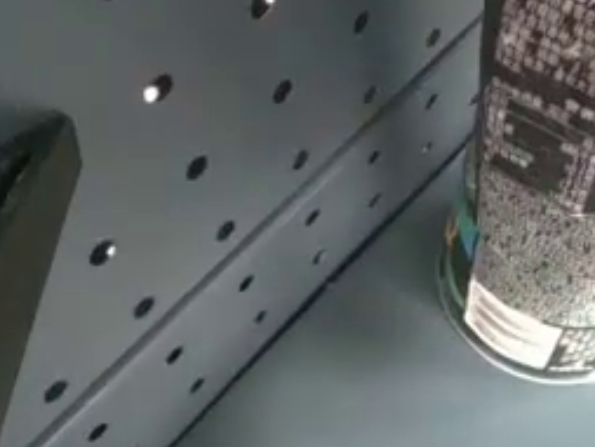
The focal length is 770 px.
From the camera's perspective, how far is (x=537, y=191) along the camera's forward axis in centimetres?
14.1

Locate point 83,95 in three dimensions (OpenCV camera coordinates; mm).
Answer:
(-34, -20, 122)

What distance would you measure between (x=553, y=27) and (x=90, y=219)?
0.085m

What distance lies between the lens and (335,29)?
159 millimetres

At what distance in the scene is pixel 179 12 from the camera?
126 mm

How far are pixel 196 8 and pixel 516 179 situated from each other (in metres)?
0.066

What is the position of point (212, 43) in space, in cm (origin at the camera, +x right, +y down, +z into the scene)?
(-1.5, -3.2, 13.5)

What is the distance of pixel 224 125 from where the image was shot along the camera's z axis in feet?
0.498

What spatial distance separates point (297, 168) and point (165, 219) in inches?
1.54

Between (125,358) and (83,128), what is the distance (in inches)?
2.68

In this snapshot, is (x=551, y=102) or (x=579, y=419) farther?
(x=579, y=419)

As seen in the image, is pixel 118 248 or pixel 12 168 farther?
pixel 118 248

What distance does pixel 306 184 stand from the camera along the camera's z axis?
0.190 m

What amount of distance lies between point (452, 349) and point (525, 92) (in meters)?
0.099

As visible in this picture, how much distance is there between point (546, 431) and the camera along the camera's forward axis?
19.5 cm

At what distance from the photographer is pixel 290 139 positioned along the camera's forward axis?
0.565ft

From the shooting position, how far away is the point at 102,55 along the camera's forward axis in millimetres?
120

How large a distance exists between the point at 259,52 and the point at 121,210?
0.039 meters

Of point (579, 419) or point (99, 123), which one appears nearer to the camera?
point (99, 123)

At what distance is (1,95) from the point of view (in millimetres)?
111

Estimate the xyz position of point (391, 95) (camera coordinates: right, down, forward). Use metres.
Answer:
(0.024, -0.032, 0.193)
